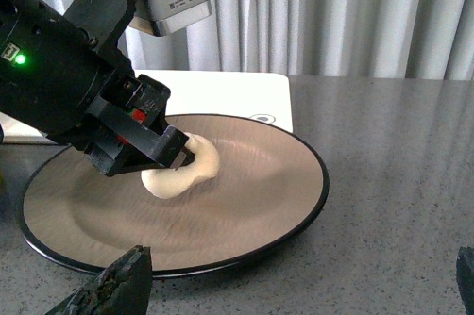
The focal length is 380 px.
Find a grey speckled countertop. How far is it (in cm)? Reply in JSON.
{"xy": [415, 178], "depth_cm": 38.3}
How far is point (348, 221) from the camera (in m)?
0.32
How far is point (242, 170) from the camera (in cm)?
34.4
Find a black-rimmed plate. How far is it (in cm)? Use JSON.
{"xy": [265, 197], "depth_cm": 30.0}
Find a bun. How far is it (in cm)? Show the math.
Pixel: (186, 174)
Endpoints: (155, 196), (211, 143)
Size in pixels = √((211 − 155)² + (196 − 143)²) = 77 px
Actual size ≈ 6.0 cm
Distance = focal length × actual size / size in pixels = 380 × 6.0 / 77 = 29.6 cm
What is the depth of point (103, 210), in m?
0.28
